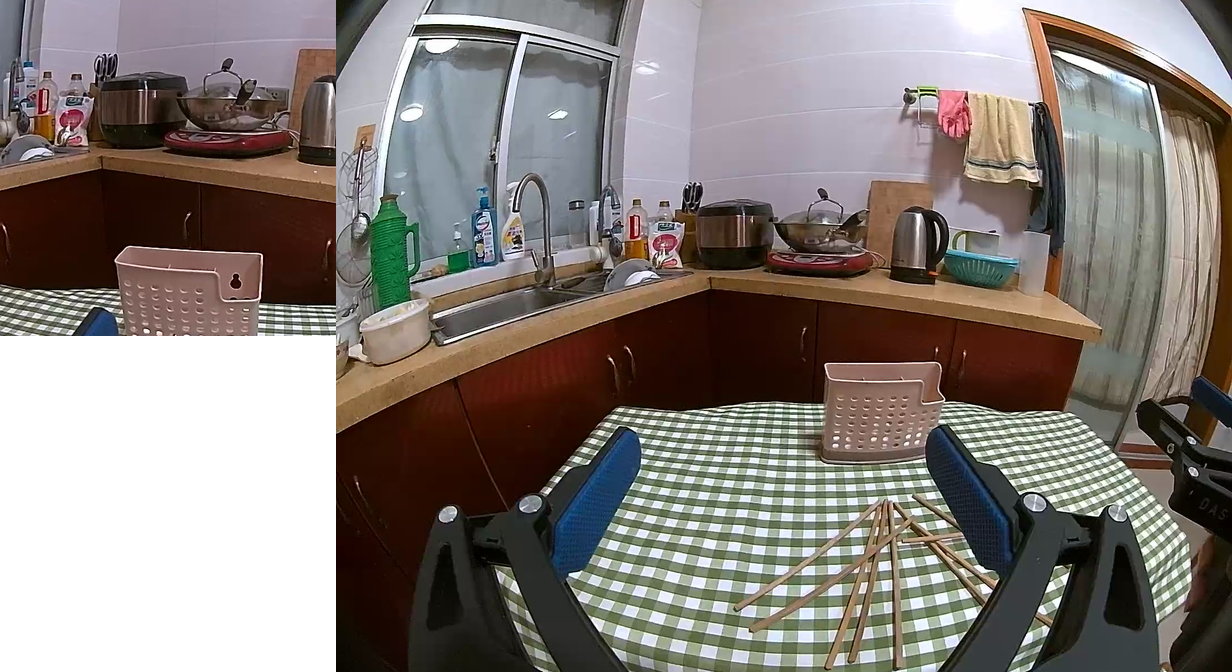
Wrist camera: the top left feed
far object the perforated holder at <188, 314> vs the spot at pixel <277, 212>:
spot at pixel <277, 212>
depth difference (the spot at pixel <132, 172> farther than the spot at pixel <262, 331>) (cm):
52.4
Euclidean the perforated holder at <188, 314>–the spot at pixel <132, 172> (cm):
63.8
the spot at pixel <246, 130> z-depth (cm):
109.5
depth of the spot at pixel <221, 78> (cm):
104.6
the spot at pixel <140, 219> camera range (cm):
107.7
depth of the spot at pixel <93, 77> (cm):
160.4
